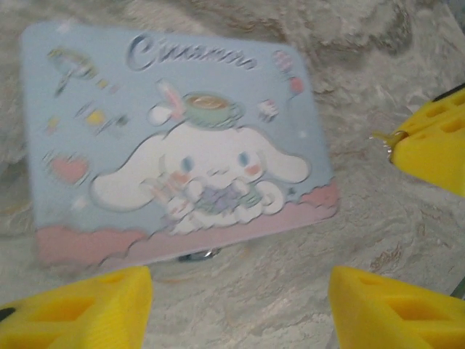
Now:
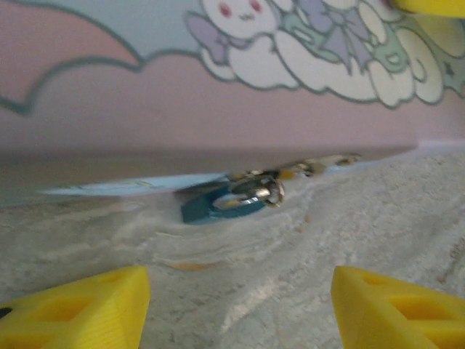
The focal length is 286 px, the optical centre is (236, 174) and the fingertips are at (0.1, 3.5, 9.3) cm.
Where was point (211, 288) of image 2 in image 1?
[186, 292]
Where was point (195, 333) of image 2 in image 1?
[177, 315]
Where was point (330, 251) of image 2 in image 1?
[263, 268]
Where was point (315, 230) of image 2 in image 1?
[253, 256]
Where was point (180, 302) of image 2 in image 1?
[168, 299]
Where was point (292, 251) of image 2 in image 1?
[236, 269]
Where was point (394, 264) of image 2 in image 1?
[316, 274]
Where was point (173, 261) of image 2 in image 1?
[163, 278]
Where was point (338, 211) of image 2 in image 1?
[271, 242]
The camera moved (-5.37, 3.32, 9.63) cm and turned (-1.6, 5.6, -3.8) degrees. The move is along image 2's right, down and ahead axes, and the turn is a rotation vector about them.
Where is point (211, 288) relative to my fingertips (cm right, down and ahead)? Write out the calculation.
Match in image 1: (186, 292)
Lens distortion: small
Without the rotation = (186, 292) rotated by (1.6, -5.6, 3.8) degrees = (150, 281)
Shift in x = 150 - 211 = -61 px
Pixels from centre = 150 - 236 = -86 px
Depth = (focal length × move right - pixels from centre × move ahead) / shift = (286 × (-5.37) - (-86) × 9.63) / (-61) = (-1535.82 - (-828.18)) / (-61) = -707.64 / (-61) = 11.6 cm
Right of the camera = (x - centre x) × depth / focal length = (211 - 236) × 11.6 / 286 = -1.0 cm
Down from the camera = (y - centre y) × depth / focal length = (288 - 174) × 11.6 / 286 = 4.6 cm
From the fingertips = (right, down, depth) - fingertips = (-1.0, 4.6, 11.6) - (0.1, 3.5, 9.3) = (-1.1, 1.1, 2.3) cm
If I closed now, would that point be between the fingertips? no
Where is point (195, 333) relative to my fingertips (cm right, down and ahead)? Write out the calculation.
Match in image 1: (177, 315)
Lens distortion: small
Without the rotation = (177, 315) rotated by (1.6, -5.6, 3.8) degrees = (139, 304)
Shift in x = 139 - 195 = -56 px
Pixels from centre = 139 - 236 = -97 px
Depth = (focal length × move right - pixels from centre × move ahead) / shift = (286 × (-5.37) - (-97) × 9.63) / (-56) = (-1535.82 - (-934.11)) / (-56) = -601.71 / (-56) = 10.7 cm
Right of the camera = (x - centre x) × depth / focal length = (195 - 236) × 10.7 / 286 = -1.5 cm
Down from the camera = (y - centre y) × depth / focal length = (333 - 174) × 10.7 / 286 = 5.9 cm
From the fingertips = (right, down, depth) - fingertips = (-1.5, 5.9, 10.7) - (0.1, 3.5, 9.3) = (-1.6, 2.4, 1.4) cm
If I closed now, would that point be between the fingertips? no
